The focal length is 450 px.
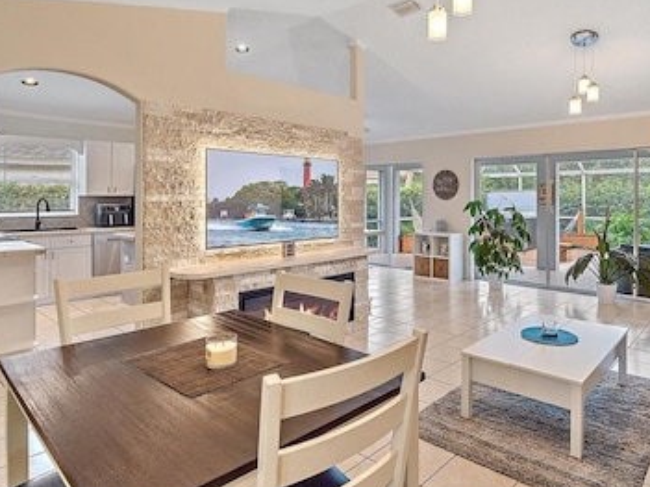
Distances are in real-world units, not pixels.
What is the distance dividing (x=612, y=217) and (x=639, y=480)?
14.4 feet

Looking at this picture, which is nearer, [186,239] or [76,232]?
[186,239]

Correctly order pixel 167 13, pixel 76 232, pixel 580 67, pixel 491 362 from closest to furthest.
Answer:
pixel 491 362
pixel 167 13
pixel 580 67
pixel 76 232

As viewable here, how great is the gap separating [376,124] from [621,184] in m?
3.85

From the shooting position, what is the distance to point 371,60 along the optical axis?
5.26 metres

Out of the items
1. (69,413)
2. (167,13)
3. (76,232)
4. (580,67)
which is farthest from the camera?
(76,232)

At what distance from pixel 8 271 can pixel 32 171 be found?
2900 mm

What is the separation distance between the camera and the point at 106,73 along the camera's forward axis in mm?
3387

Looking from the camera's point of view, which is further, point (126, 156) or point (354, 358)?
point (126, 156)

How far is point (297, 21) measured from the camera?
172 inches

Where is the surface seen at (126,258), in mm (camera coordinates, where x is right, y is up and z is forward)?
(-2461, -129, 6490)

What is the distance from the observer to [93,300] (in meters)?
6.46

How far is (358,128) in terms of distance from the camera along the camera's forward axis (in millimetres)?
5038

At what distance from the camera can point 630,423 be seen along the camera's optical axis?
258 centimetres

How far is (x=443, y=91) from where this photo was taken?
5.56 meters

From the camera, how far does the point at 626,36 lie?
3624 mm

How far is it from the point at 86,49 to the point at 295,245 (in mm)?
2342

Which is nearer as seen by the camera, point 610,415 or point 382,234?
point 610,415

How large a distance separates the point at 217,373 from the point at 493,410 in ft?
6.53

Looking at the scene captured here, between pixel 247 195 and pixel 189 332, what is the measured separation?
7.58ft

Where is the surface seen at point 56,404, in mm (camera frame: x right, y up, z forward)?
(-726, -436, 1491)

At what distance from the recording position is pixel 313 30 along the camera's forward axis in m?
4.62

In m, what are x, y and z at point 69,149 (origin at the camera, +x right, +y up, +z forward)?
(-3.36, 1.35, 6.78)
